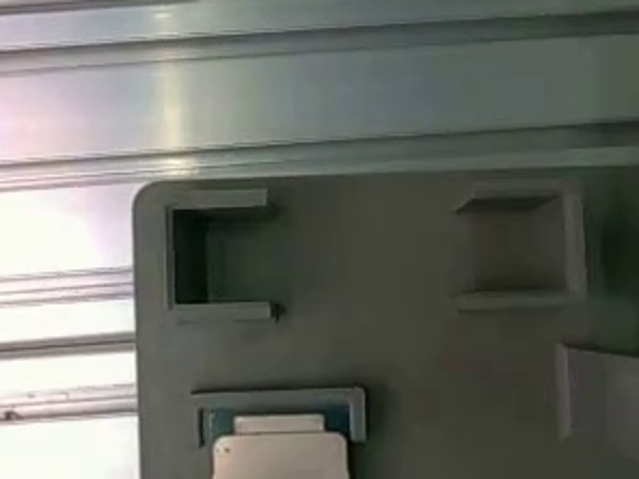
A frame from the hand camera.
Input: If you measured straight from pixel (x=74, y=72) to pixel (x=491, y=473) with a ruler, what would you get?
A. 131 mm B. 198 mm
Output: B
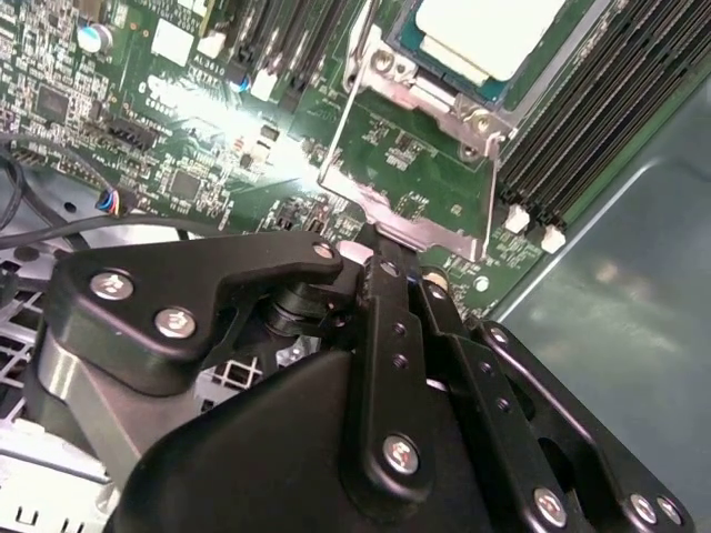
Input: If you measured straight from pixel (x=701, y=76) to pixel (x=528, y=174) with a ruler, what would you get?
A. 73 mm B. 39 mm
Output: A
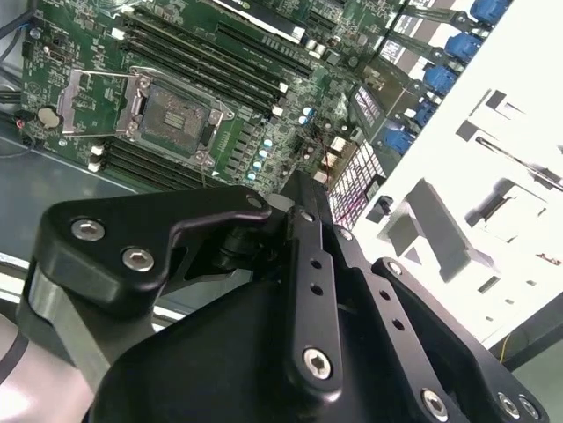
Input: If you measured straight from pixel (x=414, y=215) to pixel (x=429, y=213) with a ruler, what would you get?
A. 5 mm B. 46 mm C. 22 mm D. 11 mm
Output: C
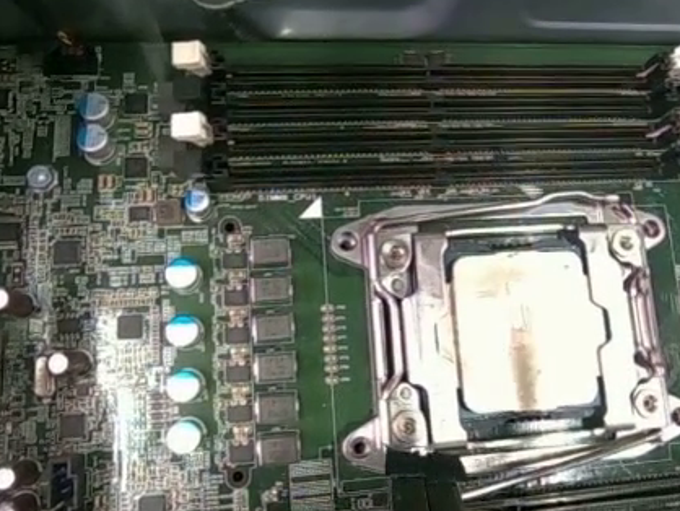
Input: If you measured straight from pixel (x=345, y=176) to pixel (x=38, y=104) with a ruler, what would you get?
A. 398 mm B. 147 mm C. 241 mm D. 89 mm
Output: D
